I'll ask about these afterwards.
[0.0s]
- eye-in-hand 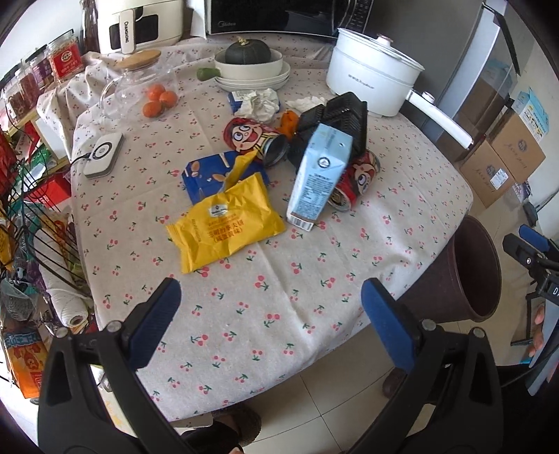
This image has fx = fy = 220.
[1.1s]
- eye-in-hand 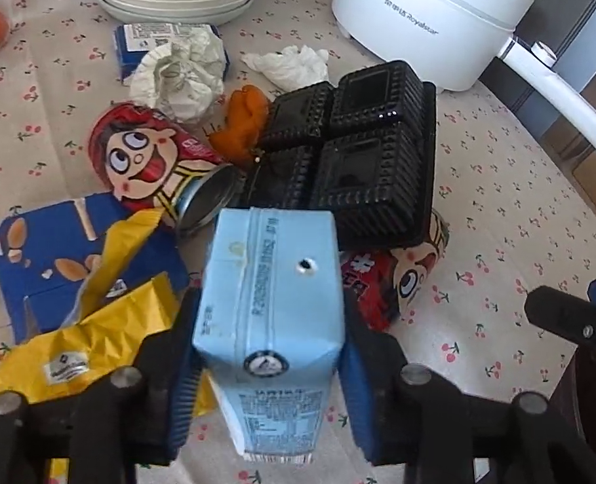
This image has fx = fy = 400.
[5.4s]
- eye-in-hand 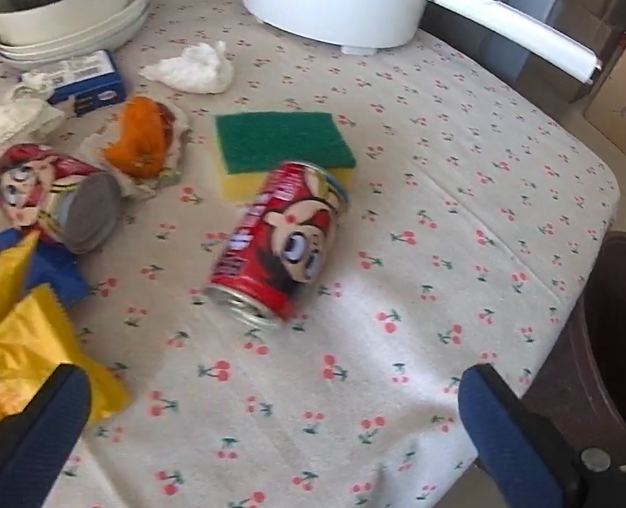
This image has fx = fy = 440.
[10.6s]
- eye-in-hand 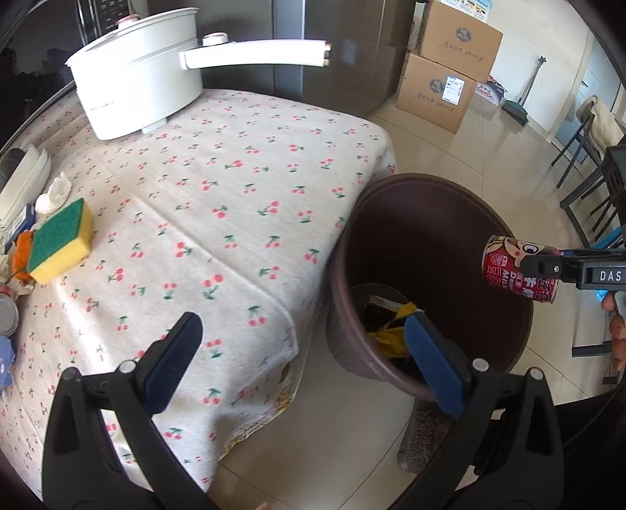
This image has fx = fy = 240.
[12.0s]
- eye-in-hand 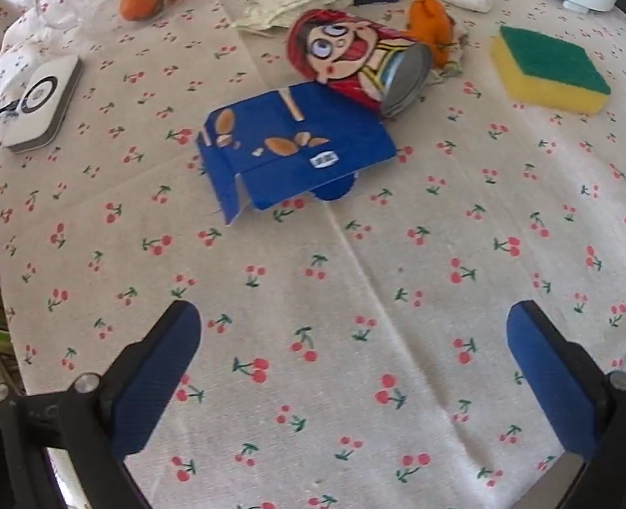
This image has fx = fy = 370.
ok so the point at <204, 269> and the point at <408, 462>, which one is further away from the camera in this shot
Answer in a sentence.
When the point at <204, 269> and the point at <408, 462> are compared by camera distance, the farther is the point at <204, 269>.
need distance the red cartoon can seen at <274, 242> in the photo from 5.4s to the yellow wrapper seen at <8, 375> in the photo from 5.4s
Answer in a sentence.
The red cartoon can seen at <274, 242> in the photo from 5.4s and the yellow wrapper seen at <8, 375> in the photo from 5.4s sit about 0.154 meters from each other.
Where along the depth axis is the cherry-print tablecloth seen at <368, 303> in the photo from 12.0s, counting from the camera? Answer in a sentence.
Relative to the camera, the cherry-print tablecloth seen at <368, 303> in the photo from 12.0s sits at a depth of 0.182 meters.
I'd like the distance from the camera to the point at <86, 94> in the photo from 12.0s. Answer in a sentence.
From where the picture was taken, the point at <86, 94> in the photo from 12.0s is about 0.240 meters away.
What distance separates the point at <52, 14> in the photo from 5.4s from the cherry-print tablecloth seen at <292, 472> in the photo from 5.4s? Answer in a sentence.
The estimated distance from the cherry-print tablecloth seen at <292, 472> in the photo from 5.4s to the point at <52, 14> in the photo from 5.4s is 0.396 meters.
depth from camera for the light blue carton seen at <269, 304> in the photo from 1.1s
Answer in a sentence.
The light blue carton seen at <269, 304> in the photo from 1.1s sits 0.104 meters from the camera.
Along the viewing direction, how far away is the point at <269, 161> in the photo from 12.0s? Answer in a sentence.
Judging by eye, the point at <269, 161> in the photo from 12.0s is 0.186 meters from the camera.
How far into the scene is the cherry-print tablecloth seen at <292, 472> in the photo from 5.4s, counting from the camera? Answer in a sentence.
The scene depth at the cherry-print tablecloth seen at <292, 472> in the photo from 5.4s is 0.206 meters.
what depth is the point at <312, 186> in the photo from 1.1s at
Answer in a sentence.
The point at <312, 186> in the photo from 1.1s is at a depth of 0.214 meters.
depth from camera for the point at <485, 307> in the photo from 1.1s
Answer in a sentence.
Measured from the camera, the point at <485, 307> in the photo from 1.1s is 0.283 meters away.
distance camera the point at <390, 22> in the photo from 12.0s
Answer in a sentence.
The camera sees the point at <390, 22> in the photo from 12.0s at a depth of 0.262 meters.
